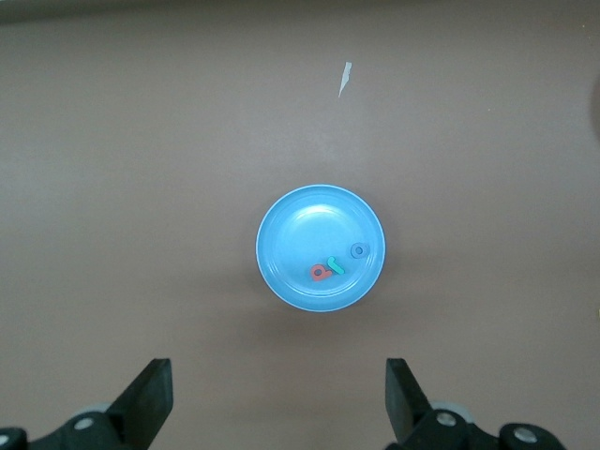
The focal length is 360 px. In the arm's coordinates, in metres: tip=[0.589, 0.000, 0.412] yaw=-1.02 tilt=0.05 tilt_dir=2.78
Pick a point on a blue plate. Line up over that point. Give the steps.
Blue plate: pixel (320, 239)
Where the gripper would land: (307, 237)
Error right in the image ≈ 0.020 m
Error up in the image ≈ -0.004 m
Image right, in the arm's axes = (cos(yaw), sin(yaw)) = (cos(-1.02), sin(-1.02)) = (0.523, -0.852)
Image up, in the arm's axes = (-sin(yaw), cos(yaw)) = (0.852, 0.523)
Move = error right × image right + error up × image up = 0.020 × (0.523, -0.852) + (-0.004) × (0.852, 0.523) = (0.007, -0.019) m
Target = tip + move = (0.589, 0.000) + (0.007, -0.019) = (0.596, -0.019) m
Distance to move = √(0.007² + (-0.019)²) = 0.02025 m
Lined up before the move (within 0.02 m)? 0.02025 ≥ 0.02, so no
